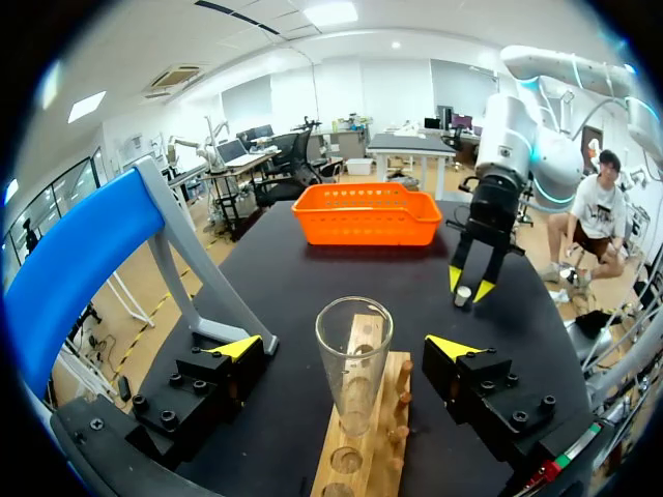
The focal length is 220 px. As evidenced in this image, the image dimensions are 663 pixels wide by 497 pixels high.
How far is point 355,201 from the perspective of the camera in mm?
525

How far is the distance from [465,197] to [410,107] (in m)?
3.09

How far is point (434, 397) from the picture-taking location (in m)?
0.20

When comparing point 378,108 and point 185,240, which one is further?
point 378,108

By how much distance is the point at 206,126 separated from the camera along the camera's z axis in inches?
164.63

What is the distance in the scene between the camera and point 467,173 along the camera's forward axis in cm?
341.5

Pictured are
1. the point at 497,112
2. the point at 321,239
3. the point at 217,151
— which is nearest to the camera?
the point at 497,112

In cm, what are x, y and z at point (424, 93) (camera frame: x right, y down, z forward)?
(181.1, -365.5, 358.6)

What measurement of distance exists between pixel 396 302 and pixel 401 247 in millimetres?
148

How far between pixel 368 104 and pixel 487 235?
502.6 cm

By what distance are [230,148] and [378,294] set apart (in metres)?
2.23

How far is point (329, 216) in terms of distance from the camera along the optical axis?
16.13 inches

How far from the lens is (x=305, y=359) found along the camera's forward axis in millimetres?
260

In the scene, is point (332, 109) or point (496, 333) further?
point (332, 109)

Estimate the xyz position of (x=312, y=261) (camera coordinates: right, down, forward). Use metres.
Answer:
(-0.057, 0.005, 0.424)

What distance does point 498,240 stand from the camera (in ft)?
0.84

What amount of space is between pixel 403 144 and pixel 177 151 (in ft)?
8.47

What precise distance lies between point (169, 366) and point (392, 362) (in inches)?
13.29

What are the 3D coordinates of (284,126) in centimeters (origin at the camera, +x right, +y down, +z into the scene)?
(-141.8, -325.5, 457.1)

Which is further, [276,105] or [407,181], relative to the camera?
[276,105]

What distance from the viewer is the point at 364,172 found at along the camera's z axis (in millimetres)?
3429

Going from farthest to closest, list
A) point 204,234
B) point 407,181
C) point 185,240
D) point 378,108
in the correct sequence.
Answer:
1. point 378,108
2. point 204,234
3. point 407,181
4. point 185,240

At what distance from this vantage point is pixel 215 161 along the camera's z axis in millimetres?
2179
